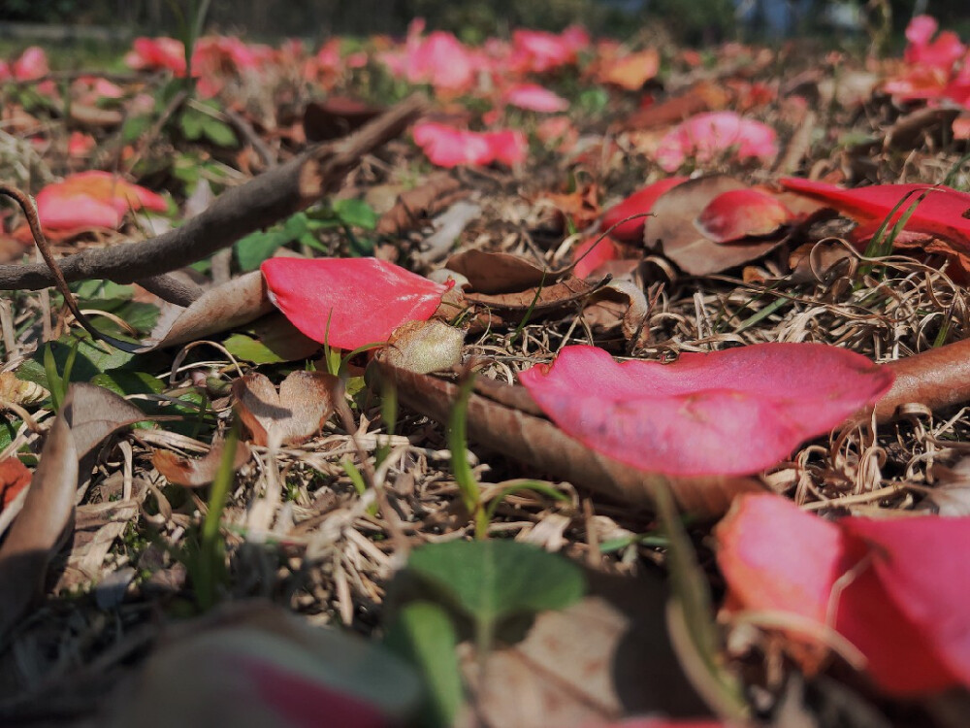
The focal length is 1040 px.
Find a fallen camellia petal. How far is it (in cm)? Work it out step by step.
Pixel: (705, 402)
Opposite edges: (542, 408), (889, 387)
Size in pixels = √((889 − 542)² + (408 − 387)²) = 348 px
True size ≈ 5.0 cm
Depth = focal length × true size / size in pixels = 1040 × 5.0 / 348 = 14.9 cm
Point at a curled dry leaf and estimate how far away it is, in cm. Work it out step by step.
Pixel: (557, 446)
Opposite edges: (379, 371), (726, 508)
Size in pixels = √((726 − 379)² + (508 − 371)²) = 373 px
True size ≈ 5.5 cm
Depth = focal length × true size / size in pixels = 1040 × 5.5 / 373 = 15.3 cm
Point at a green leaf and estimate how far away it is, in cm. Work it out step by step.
Pixel: (497, 579)
Opposite edges: (409, 570), (582, 589)
Size in pixels = √((582 − 409)² + (589 − 570)²) = 174 px
True size ≈ 2.1 cm
Depth = focal length × true size / size in pixels = 1040 × 2.1 / 174 = 12.6 cm
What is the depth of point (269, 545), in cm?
15.2
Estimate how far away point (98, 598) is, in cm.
15.3
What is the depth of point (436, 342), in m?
0.19
